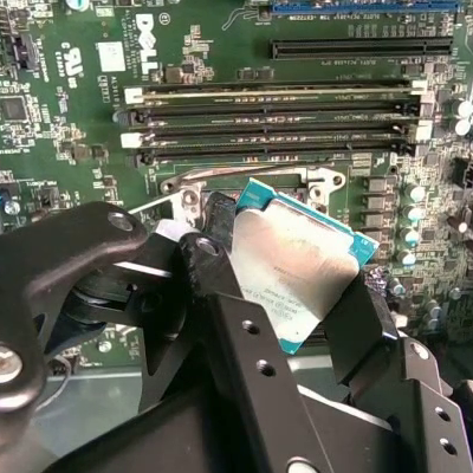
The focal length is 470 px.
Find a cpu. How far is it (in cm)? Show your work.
Position in the image: (296, 265)
Edges: (232, 244), (337, 300)
Span in the image = √((337 − 232)² + (300 − 244)²) = 119 px
True span ≈ 3.7 cm
Depth = focal length × true span / span in the image = 470 × 3.7 / 119 = 14.6 cm
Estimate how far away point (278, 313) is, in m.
0.143
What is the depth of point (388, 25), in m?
0.230
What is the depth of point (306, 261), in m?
0.138
